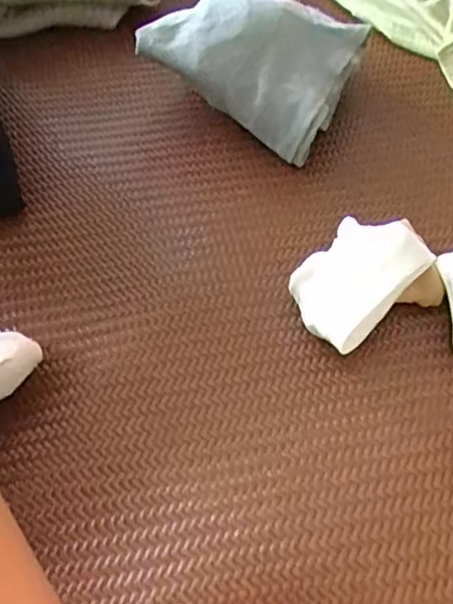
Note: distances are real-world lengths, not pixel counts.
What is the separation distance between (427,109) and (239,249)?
0.772 ft

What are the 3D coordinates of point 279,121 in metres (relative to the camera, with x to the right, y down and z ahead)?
(0.044, -0.148, 0.491)

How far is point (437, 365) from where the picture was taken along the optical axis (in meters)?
0.413

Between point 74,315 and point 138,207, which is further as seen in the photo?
point 138,207

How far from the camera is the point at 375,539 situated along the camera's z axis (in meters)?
0.341

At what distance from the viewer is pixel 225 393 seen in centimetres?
40.5

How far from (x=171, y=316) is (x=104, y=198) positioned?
134 millimetres

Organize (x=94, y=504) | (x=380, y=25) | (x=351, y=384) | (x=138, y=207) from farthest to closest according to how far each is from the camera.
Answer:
1. (x=380, y=25)
2. (x=138, y=207)
3. (x=351, y=384)
4. (x=94, y=504)

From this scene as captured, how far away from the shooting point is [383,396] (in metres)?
0.399

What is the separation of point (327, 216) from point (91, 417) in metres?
0.242

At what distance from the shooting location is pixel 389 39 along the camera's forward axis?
0.606 metres

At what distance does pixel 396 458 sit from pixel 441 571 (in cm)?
6.5

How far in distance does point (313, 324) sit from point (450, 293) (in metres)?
0.101

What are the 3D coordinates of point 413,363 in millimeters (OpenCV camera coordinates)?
(128, 42, 413)

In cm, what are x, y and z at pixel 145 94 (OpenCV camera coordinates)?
(-7.9, -20.2, 58.1)

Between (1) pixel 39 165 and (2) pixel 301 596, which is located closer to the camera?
(2) pixel 301 596

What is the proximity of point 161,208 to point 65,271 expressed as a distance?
0.093 meters

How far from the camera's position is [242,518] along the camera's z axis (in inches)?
13.93

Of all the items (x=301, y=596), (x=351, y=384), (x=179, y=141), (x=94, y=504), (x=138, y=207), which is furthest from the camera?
(x=179, y=141)

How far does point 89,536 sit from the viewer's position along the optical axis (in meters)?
0.361

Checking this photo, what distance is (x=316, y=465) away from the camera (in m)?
0.369

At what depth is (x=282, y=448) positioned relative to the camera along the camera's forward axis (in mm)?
380

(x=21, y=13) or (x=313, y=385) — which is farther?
(x=21, y=13)
